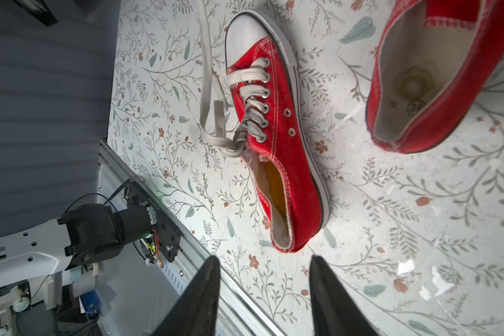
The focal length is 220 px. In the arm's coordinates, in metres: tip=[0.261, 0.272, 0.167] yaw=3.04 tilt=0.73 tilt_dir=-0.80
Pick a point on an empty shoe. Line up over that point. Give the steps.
Empty shoe: at (434, 57)
Spot straight below the gripper: (354, 195)
Error right in the image ≈ 0.064 m
Error up in the image ≈ 0.115 m
Image right, in the arm's axes = (cos(yaw), sin(yaw)) = (cos(3.04), sin(3.04)) = (-0.995, 0.101)
Image up, in the arm's axes = (-sin(yaw), cos(yaw)) = (-0.101, -0.995)
Move = error right × image right + error up × image up = 0.064 × (-0.995, 0.101) + 0.115 × (-0.101, -0.995) = (-0.075, -0.108) m
Goal = tip + move = (0.261, 0.272) + (-0.075, -0.108) = (0.186, 0.164) m
Length of the move = √((-0.075)² + (-0.108)²) = 0.131 m
Lined up before the move (within 0.02 m)? 0.131 ≥ 0.02, so no
